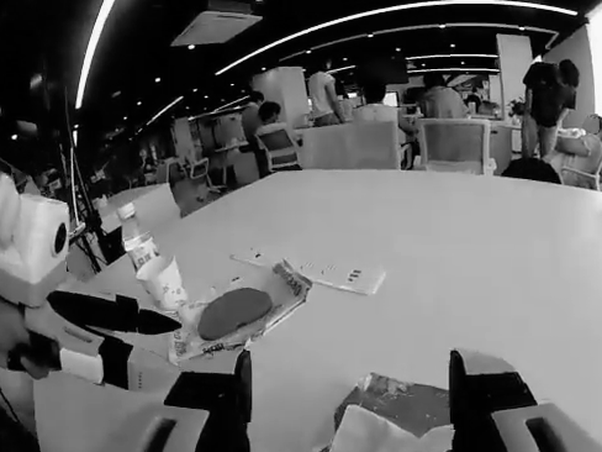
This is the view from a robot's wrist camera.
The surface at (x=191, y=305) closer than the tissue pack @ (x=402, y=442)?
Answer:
nope
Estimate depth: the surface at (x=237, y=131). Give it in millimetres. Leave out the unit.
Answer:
5524
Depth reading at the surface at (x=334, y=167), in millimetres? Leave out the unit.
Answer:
1200
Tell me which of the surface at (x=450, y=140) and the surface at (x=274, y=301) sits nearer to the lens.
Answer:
surface at (x=274, y=301)
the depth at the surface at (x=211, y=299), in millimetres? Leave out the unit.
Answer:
370
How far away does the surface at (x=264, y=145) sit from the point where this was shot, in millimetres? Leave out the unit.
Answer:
3035
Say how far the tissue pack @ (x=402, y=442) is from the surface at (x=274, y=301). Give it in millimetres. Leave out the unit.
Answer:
248
